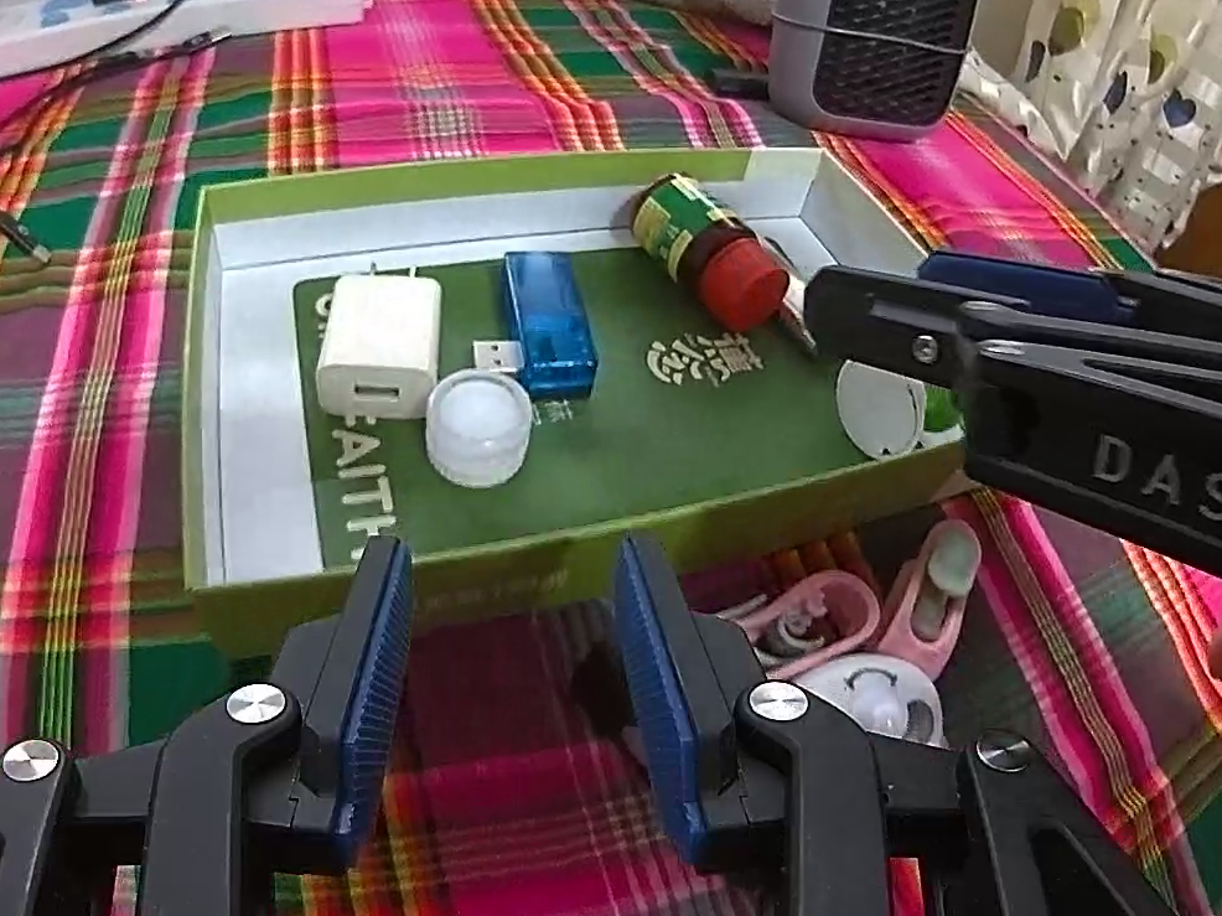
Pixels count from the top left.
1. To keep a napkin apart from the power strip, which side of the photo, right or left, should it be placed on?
Right.
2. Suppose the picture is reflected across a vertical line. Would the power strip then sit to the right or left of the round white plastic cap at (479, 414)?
Right.
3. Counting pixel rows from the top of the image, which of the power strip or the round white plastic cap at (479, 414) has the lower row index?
The power strip.
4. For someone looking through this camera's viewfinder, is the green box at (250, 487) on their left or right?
Left.
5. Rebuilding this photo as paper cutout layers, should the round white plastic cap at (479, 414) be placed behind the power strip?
No.
